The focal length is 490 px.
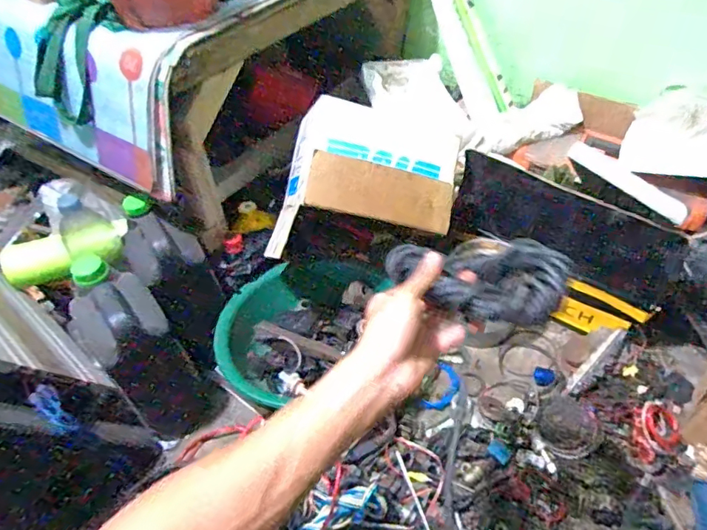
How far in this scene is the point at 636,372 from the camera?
36.30 inches

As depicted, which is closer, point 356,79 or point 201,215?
point 201,215

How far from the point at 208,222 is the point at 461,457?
24.12 inches

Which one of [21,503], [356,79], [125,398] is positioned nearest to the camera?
[21,503]

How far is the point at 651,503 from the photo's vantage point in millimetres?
796

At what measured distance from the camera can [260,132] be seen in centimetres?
94.2

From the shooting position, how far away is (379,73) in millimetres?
1097

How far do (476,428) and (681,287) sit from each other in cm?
46.9

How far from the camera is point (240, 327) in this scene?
0.949 meters

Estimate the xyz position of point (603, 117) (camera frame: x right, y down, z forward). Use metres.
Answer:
(0.559, -0.331, 1.035)

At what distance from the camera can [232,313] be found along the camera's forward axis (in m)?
0.945

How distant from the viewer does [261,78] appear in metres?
0.861

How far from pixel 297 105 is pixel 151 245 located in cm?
39.5

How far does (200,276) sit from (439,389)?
0.500 meters

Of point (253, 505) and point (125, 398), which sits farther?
point (125, 398)

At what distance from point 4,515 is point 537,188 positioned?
0.962 meters

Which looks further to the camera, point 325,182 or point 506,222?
point 506,222

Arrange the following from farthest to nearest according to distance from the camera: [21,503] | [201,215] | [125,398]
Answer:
1. [201,215]
2. [125,398]
3. [21,503]

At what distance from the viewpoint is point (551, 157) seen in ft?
3.335

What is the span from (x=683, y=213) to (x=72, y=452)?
3.231 ft

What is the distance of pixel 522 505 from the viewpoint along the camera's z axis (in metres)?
0.795

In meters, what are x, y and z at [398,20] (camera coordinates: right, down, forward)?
(0.103, -0.558, 1.068)

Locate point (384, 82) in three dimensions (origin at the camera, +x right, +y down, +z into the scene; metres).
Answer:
(0.071, -0.426, 1.103)
